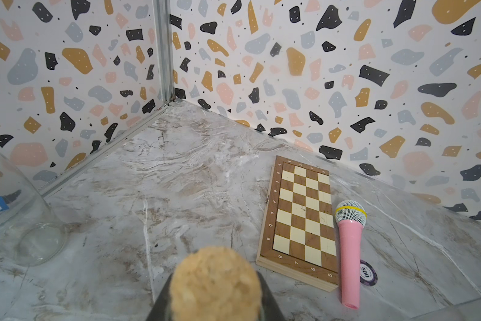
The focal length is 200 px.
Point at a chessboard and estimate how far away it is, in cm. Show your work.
Position in the image: (298, 252)
Endpoints: (264, 216), (334, 229)
Span in pixels = √((334 - 264)² + (229 - 216)²) = 71 px
True span ≈ 12.5 cm
Depth = focal length · true span / span in pixels = 200 · 12.5 / 71 = 35.2 cm
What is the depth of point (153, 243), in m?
0.345
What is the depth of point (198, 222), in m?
0.379
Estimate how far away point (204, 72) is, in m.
0.602
